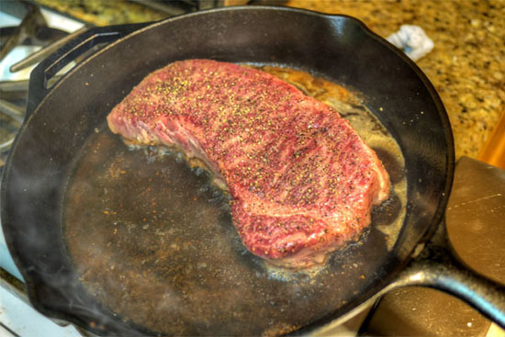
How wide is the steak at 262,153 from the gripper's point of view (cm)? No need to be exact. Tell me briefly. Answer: Around 10 cm, I'd say.
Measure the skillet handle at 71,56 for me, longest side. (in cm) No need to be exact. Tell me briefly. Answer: That's around 10 cm.
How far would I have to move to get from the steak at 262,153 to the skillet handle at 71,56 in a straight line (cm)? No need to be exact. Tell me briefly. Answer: Around 16 cm.
